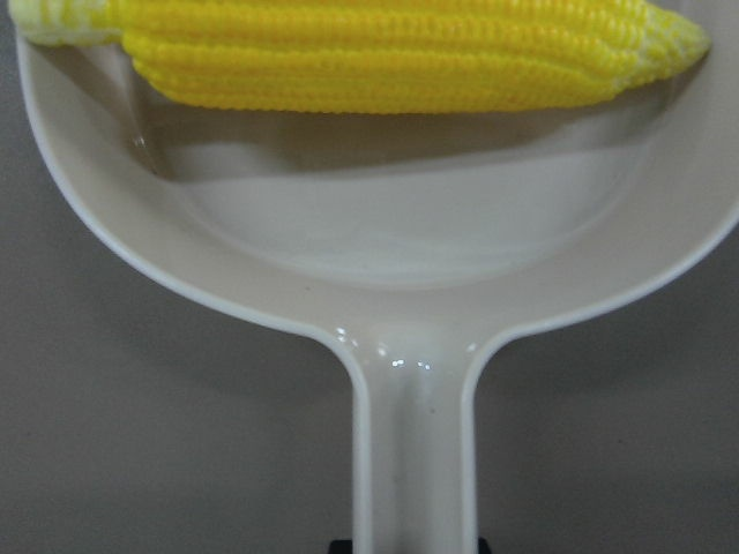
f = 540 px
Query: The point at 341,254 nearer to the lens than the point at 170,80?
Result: no
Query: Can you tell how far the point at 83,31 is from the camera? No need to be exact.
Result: 14 centimetres
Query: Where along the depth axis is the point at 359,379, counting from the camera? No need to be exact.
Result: 14 centimetres
